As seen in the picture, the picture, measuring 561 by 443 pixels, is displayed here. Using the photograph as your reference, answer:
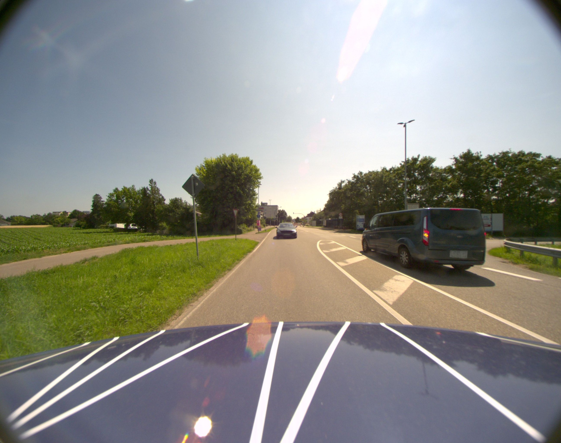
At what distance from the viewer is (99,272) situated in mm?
7280

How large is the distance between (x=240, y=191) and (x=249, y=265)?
25.6m

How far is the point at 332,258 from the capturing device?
8.81 meters

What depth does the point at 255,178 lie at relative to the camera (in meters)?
37.1

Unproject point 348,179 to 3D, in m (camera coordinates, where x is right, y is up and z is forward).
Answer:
(16.23, 10.75, 48.04)

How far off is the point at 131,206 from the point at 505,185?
8538cm

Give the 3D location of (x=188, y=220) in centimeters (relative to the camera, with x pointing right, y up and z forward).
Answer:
(-1839, 59, 3893)

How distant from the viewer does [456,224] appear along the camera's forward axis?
466cm

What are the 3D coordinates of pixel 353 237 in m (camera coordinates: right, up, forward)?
(7.80, -1.49, 21.42)

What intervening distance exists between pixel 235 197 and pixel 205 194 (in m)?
5.13

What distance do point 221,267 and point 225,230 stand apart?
31.8 m

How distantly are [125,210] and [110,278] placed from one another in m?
62.3

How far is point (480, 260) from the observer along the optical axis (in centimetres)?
439

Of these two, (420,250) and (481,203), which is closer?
(420,250)

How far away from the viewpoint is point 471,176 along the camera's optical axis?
28056 mm

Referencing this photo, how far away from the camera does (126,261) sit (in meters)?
8.40

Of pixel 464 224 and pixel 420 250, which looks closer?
pixel 464 224

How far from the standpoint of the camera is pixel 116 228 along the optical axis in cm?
6274

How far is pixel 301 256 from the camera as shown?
957 cm

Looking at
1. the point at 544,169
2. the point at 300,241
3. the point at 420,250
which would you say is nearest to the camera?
the point at 420,250

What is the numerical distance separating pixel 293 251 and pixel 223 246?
4.59 meters

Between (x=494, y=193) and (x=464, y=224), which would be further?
(x=494, y=193)

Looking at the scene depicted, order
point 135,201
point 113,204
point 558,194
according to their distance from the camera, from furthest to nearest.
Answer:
point 135,201 > point 113,204 > point 558,194
